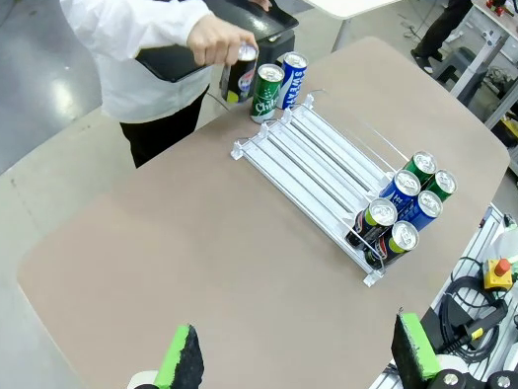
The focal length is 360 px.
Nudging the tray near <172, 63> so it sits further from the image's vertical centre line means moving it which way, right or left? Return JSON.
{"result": "left"}
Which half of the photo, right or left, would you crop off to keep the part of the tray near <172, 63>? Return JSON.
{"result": "right"}
